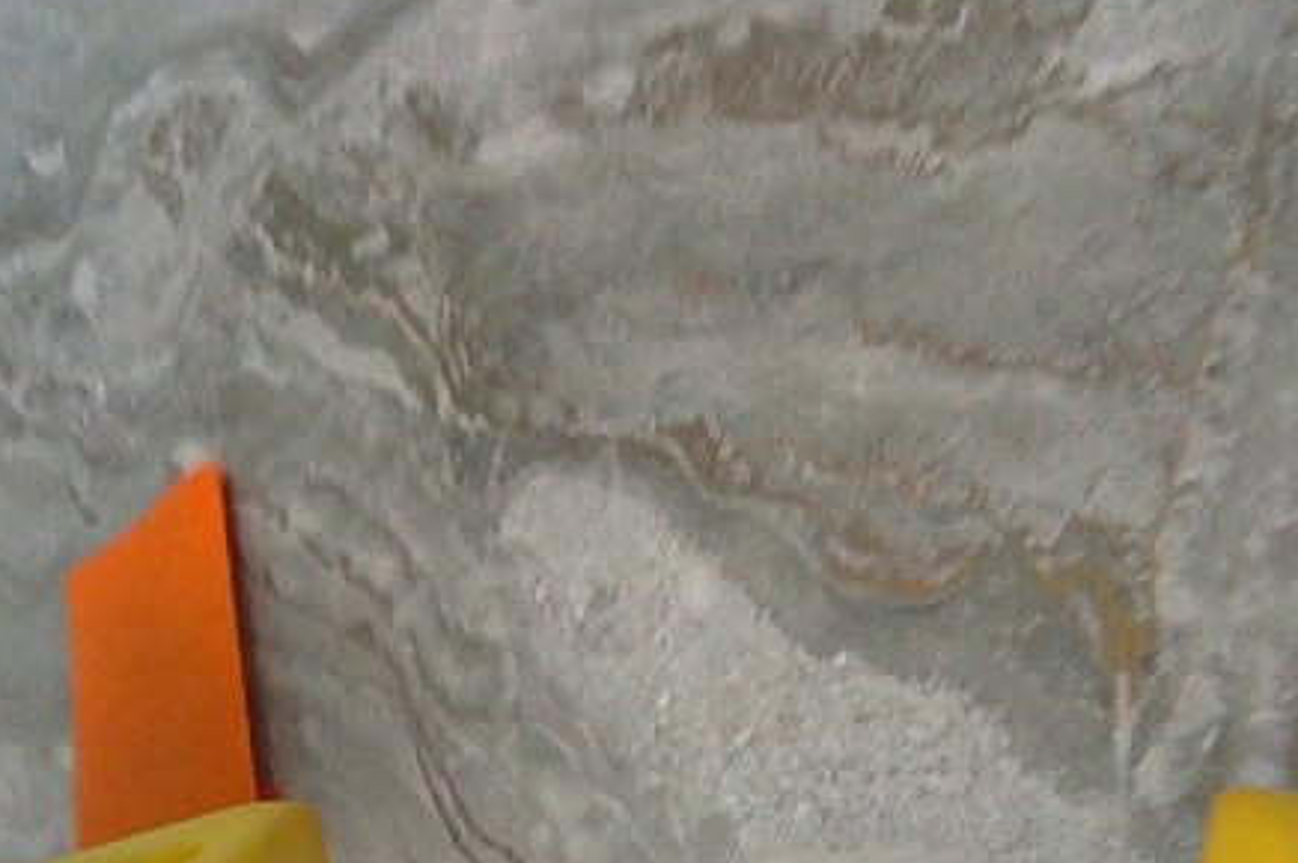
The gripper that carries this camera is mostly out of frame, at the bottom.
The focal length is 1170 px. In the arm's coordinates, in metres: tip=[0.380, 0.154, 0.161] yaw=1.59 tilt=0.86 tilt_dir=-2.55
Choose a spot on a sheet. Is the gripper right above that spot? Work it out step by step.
Sheet: pixel (162, 653)
Going straight down, the gripper lands at: (1187, 768)
Error right in the image ≈ -0.310 m
Error up in the image ≈ 0.033 m
Image right, in the arm's axes = (cos(yaw), sin(yaw)) = (cos(1.59), sin(1.59)) = (-0.019, 1.000)
Image up, in the arm's axes = (-sin(yaw), cos(yaw)) = (-1.000, -0.019)
Move = error right · image right + error up · image up = -0.310 · (-0.019, 1.000) + 0.033 · (-1.000, -0.019) = (-0.027, -0.311) m
Target = tip + move = (0.380, 0.154) + (-0.027, -0.311) = (0.353, -0.157) m
Length of the move = √((-0.027)² + (-0.311)²) = 0.312 m
Lined up (within 0.02 m)? 0.312 ≥ 0.02, so no
